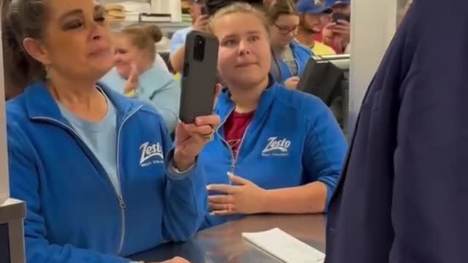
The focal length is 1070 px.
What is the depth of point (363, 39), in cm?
286.0
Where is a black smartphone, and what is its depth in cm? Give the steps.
Pixel: (198, 76)
Opposite edges: (192, 123), (203, 32)
Span in pixels = sqrt((203 - 192)^2 + (123 - 32)^2) = 92 px
Actual span: about 18.3 cm
Depth = focal length * actual span / span in pixels = 1070 * 18.3 / 92 = 212.8 cm
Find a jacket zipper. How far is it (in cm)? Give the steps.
Pixel: (118, 195)
Opposite edges: (55, 119), (122, 248)
Span in pixels = sqrt((122 - 55)^2 + (248 - 119)^2) = 145 px
Actual span: about 28.9 cm
Depth = focal length * actual span / span in pixels = 1070 * 28.9 / 145 = 213.3 cm
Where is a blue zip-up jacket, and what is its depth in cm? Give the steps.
Pixel: (278, 145)
Opposite edges: (200, 161), (339, 130)
Span in pixels = sqrt((339 - 200)^2 + (161 - 130)^2) = 142 px
Actual span: about 35.8 cm
Depth = focal length * actual span / span in pixels = 1070 * 35.8 / 142 = 269.8 cm
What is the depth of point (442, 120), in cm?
143.5
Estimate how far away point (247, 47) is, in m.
2.736
